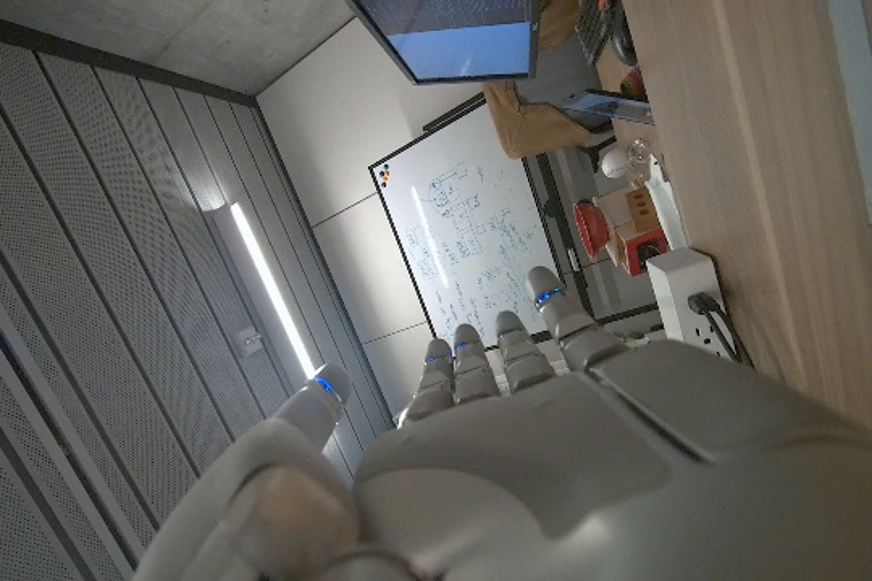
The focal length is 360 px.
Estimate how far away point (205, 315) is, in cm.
163.8
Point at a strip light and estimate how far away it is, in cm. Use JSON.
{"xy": [234, 208], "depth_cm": 180.6}
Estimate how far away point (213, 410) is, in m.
1.542
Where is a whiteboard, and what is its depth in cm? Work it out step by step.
Pixel: (457, 196)
Edges: (405, 259), (537, 209)
Apparent span = √((537 - 405)² + (259 - 209)²) = 141 px
True span ≈ 75.2 cm
Depth = focal length · true span / apparent span = 360 · 75.2 / 141 = 192.0 cm
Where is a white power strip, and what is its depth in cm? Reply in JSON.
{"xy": [683, 275], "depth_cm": 38.9}
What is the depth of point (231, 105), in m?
2.201
